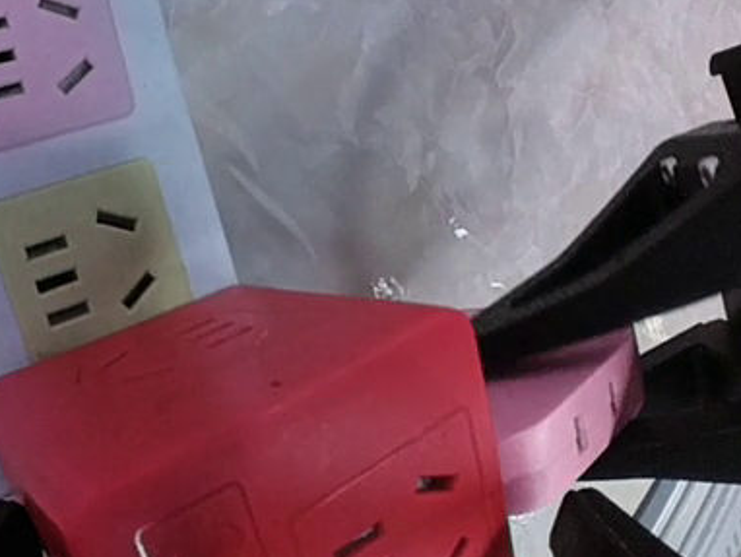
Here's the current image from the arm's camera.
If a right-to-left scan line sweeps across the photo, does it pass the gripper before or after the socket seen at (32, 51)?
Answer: before
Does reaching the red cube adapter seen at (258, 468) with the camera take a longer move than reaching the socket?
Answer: no
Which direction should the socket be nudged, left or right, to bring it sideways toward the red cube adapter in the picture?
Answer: right
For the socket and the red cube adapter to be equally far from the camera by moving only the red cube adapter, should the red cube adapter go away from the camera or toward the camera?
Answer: away from the camera
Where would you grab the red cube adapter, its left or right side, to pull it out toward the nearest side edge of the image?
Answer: left
